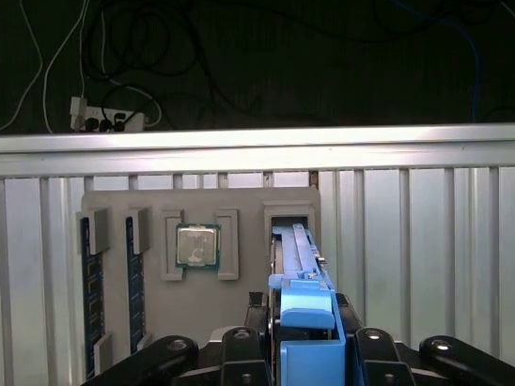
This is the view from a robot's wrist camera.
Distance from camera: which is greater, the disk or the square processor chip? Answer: My answer is the square processor chip.
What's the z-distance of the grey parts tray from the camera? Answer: Maybe 31.9 centimeters.
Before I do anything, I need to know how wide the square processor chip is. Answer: I'd put it at 3.5 centimeters.
